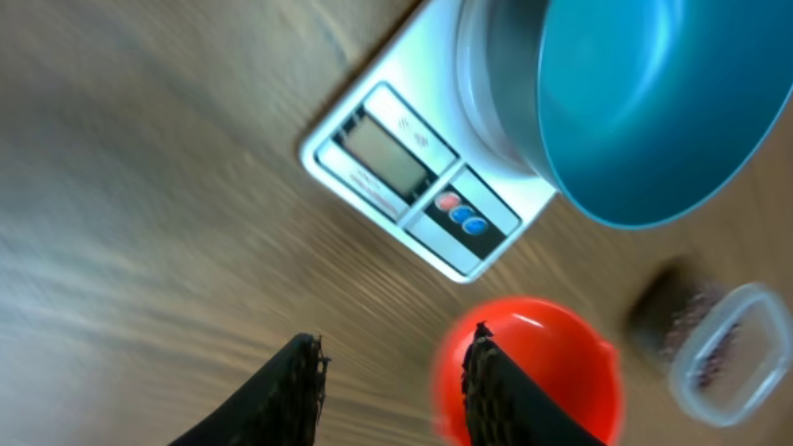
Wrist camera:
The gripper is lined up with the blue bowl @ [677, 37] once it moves one hundred sixty-three millimetres right and forty-nine millimetres up.
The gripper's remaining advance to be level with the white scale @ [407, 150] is one hundred sixty-three millimetres.
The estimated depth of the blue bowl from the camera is two hundred fifty-four millimetres.
